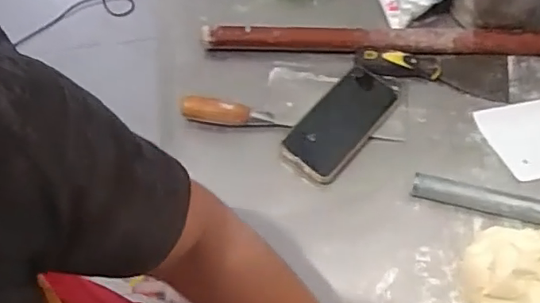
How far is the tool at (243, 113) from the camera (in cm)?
68.9
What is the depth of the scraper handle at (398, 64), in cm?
71.7
